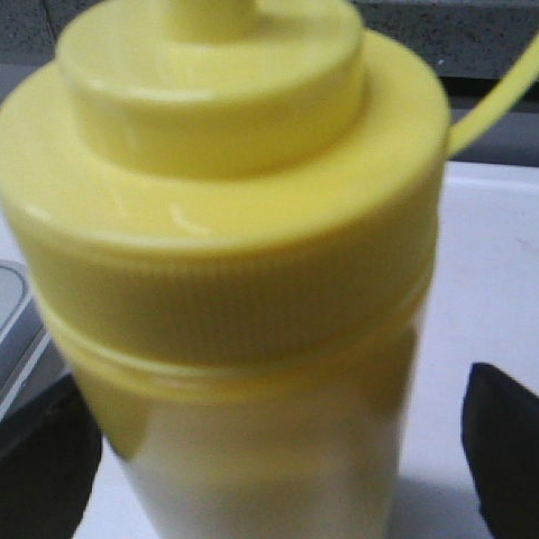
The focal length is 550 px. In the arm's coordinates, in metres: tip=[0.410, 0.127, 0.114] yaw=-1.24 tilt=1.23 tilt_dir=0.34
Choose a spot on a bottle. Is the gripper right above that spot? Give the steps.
Bottle: at (218, 171)
Going straight down, the gripper lands at: (294, 408)
Offset right in the picture: about -0.005 m
Offset up in the picture: about -0.017 m (as if seen from straight overhead; perspective puts the point's pixel above the landing spot)
Picture right, in the arm's axes = (cos(yaw), sin(yaw)) = (cos(-1.24), sin(-1.24)) = (0.325, -0.946)
Picture up, in the arm's axes = (-sin(yaw), cos(yaw)) = (0.946, 0.325)
Move = offset right * picture right + offset up * picture up = -0.005 * (0.325, -0.946) + (-0.017) * (0.946, 0.325) = (-0.018, -0.001) m
New position = tip + move = (0.410, 0.127) + (-0.018, -0.001) = (0.392, 0.126) m
Distance to move = sqrt((-0.018)^2 + (-0.001)^2) = 0.018 m
Lined up (within 0.02 m)? 0.018 < 0.02, so yes
